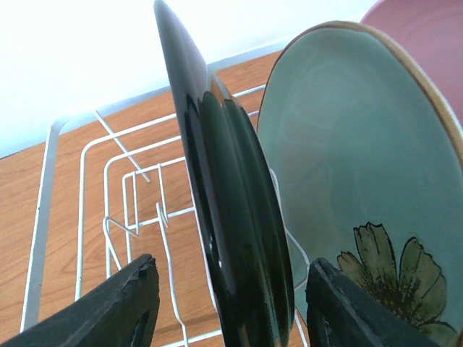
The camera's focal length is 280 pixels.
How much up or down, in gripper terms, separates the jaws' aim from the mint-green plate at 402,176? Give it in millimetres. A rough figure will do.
Up by 18 mm

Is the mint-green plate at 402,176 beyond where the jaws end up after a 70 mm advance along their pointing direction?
No

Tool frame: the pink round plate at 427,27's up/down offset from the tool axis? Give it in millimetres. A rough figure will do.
Up by 73 mm

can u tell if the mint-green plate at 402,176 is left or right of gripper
Right

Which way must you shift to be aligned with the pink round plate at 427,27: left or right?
Right

